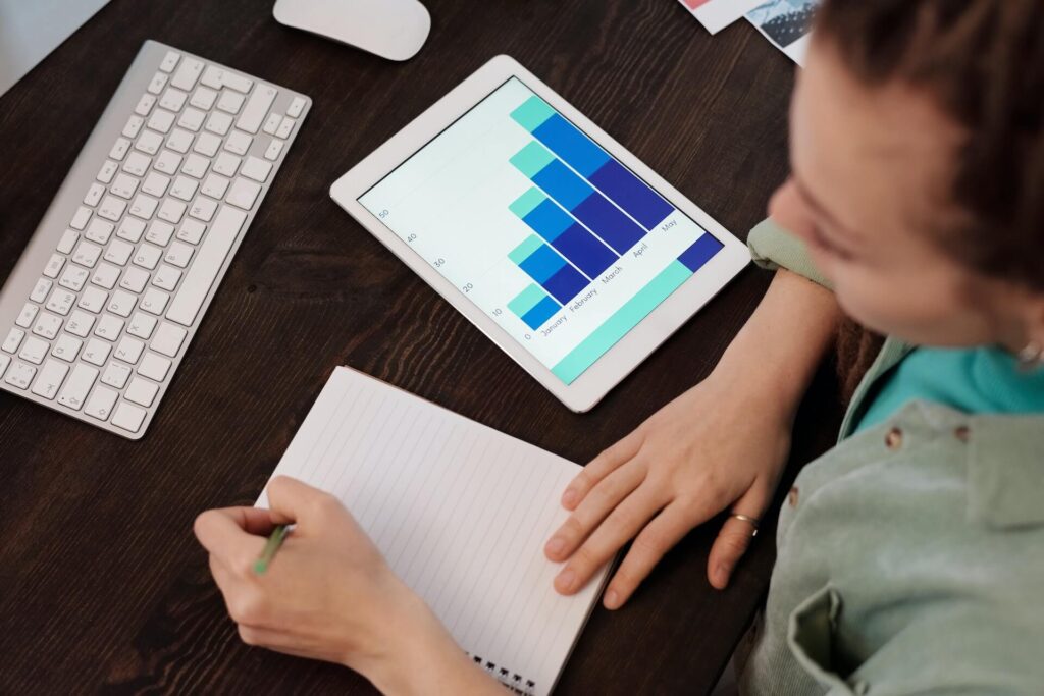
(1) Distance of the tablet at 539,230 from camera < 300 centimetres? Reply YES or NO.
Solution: YES
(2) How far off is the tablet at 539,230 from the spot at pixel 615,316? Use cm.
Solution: approximately 8.3 centimetres
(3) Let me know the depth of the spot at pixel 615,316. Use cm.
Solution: approximately 104.9 centimetres
